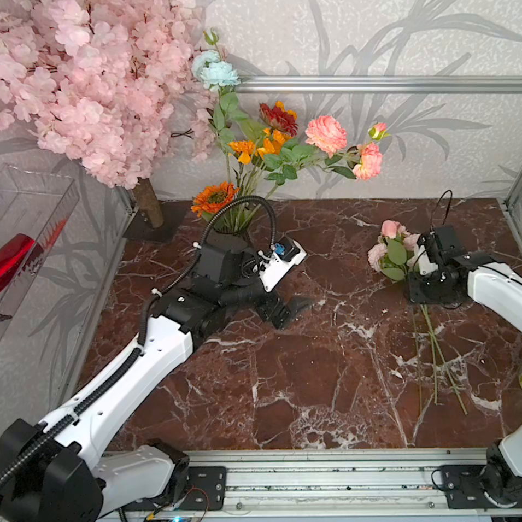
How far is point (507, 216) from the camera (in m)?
1.233
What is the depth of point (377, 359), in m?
0.914
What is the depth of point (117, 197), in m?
1.206
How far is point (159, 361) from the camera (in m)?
0.497
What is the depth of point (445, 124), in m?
1.073
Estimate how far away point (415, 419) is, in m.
0.835
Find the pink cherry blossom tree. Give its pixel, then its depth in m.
(121, 99), 0.809 m
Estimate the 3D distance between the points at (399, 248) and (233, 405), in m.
0.539
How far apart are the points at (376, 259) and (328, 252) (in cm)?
14.1
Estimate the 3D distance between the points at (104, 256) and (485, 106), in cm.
111.5
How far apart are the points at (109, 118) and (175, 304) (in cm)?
37.9
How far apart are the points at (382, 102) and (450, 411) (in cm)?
74.3
